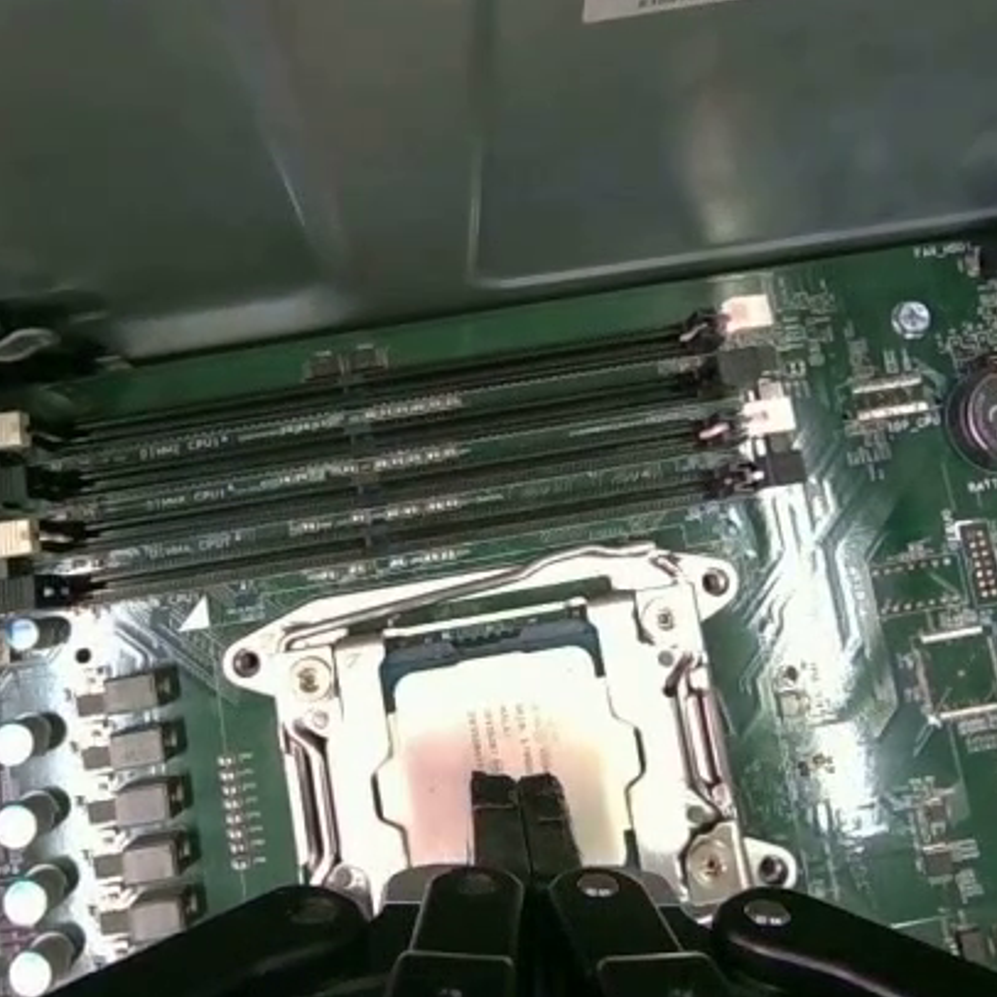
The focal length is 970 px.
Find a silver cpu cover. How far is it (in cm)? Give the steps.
Pixel: (556, 666)
Edge pixels: (293, 799), (717, 716)
Apparent size = sqrt((717 - 293)^2 + (799 - 716)^2) = 432 px
Real size ≈ 8.2 cm
Distance from the camera = focal length * real size / apparent size = 970 * 8.2 / 432 = 18.4 cm
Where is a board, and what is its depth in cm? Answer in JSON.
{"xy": [944, 605], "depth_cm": 19.5}
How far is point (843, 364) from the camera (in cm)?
20.3
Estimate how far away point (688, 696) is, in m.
0.186
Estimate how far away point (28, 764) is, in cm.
18.8
